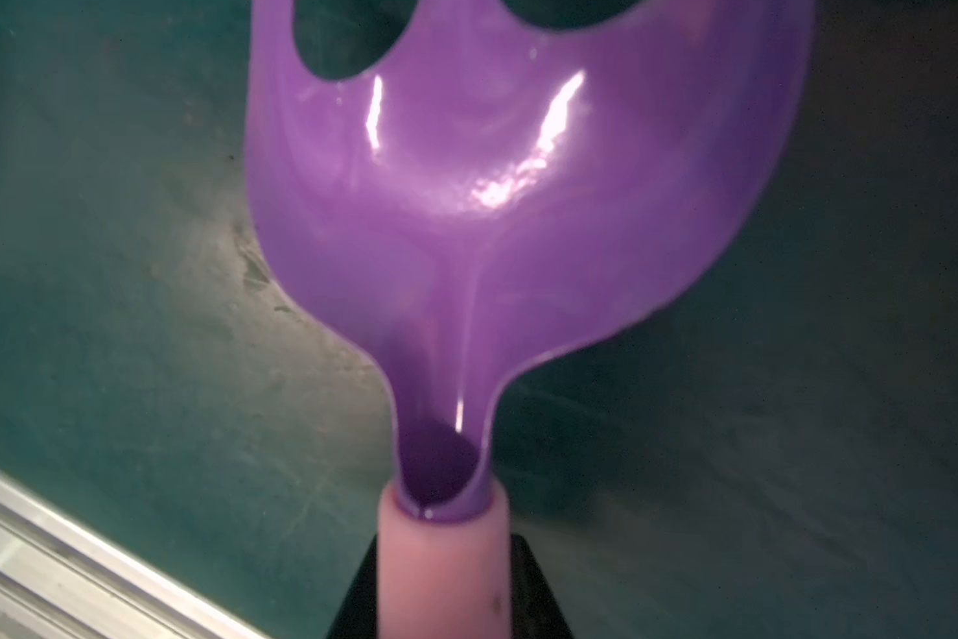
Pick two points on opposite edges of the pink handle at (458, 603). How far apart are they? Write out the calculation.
Actual span ≈ 2.0 cm
Edge pixels: (378, 603), (511, 603)
Apparent span = 511 − 378 = 133 px
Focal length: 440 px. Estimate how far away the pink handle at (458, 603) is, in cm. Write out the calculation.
Depth = focal length × actual span / apparent span = 440 × 2.0 / 133 = 6.6 cm
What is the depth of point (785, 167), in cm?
8.3
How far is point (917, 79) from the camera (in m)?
0.08
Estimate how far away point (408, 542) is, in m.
0.07
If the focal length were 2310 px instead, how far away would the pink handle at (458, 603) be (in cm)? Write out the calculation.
Depth = focal length × actual span / apparent span = 2310 × 2.0 / 133 = 34.7 cm
